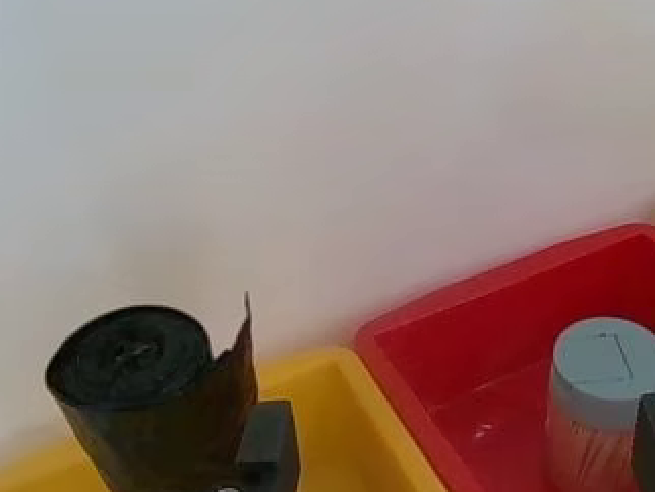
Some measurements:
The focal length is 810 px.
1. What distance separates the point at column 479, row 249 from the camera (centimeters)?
41.0
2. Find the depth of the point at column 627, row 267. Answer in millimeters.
424
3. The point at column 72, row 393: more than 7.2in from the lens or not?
Yes.
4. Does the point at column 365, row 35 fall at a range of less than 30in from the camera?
Yes.
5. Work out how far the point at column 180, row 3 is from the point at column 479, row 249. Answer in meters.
0.189
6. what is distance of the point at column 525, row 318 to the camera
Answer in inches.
16.5
